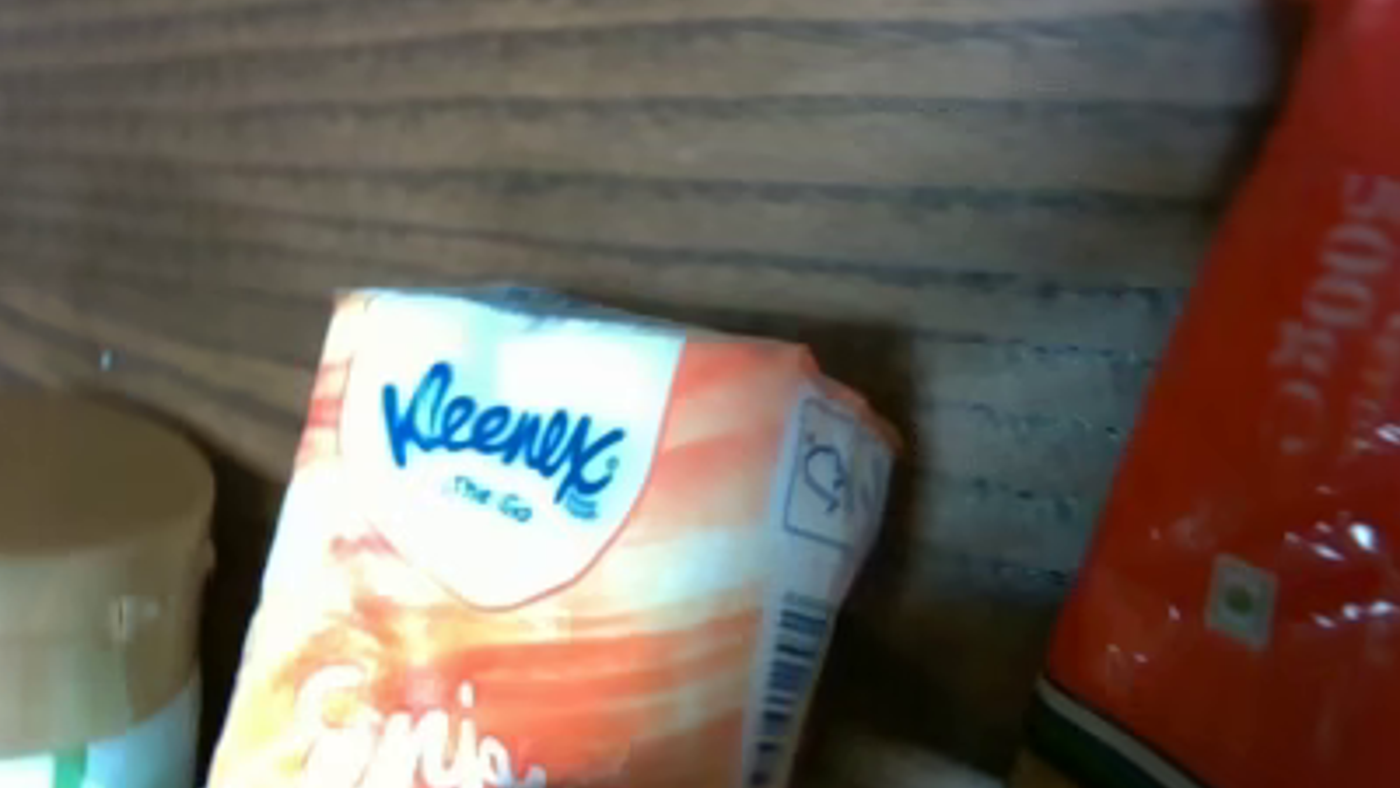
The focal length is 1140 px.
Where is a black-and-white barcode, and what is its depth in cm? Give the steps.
Position in the image: (806, 614)
Opposite edges: (770, 779), (809, 601)
Apparent span = √((809 − 770)² + (779 − 601)²) = 182 px
Physical span ≈ 1.4 cm
Distance from the camera = focal length × physical span / apparent span = 1140 × 1.4 / 182 = 8.8 cm
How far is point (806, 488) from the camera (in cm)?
8.7
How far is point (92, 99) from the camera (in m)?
0.160
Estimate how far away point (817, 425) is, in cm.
8.7
